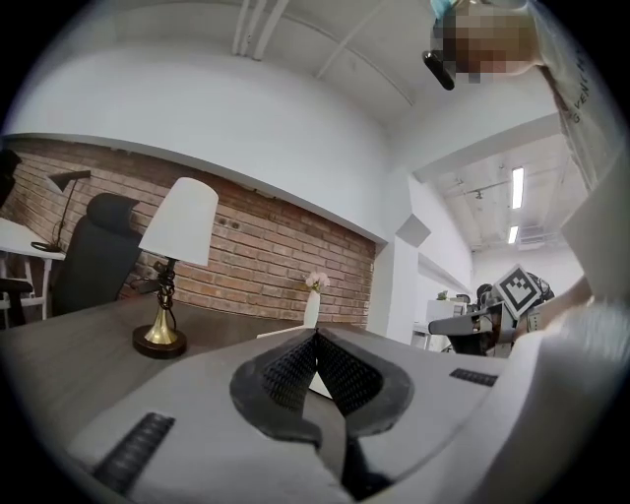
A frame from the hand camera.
Roughly how much farther back than the point at <336, 324> is the point at <405, 300>? Roughly is fine. Spell it out. Answer: Seventeen centimetres.
Check which of the point at <259, 314> and the point at <398, 169> is farther from the camera. Answer: The point at <398, 169>.
depth from camera for the point at <215, 227>
Roughly is fine. Spell it out. Answer: Sixty-nine centimetres.
